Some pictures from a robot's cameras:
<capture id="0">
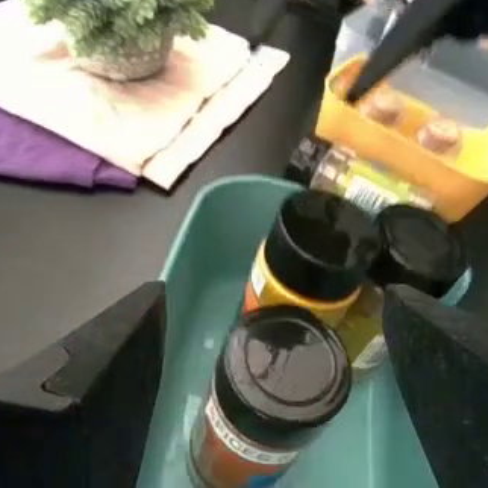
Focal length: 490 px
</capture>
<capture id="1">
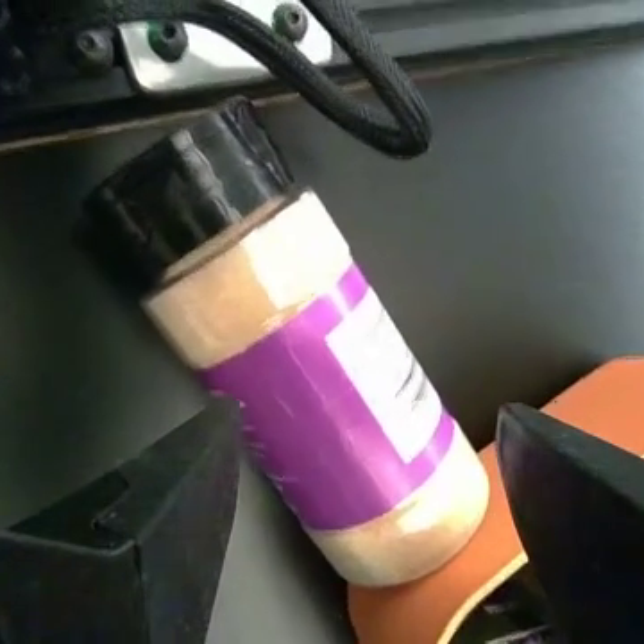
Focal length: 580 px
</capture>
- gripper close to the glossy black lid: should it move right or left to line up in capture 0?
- right
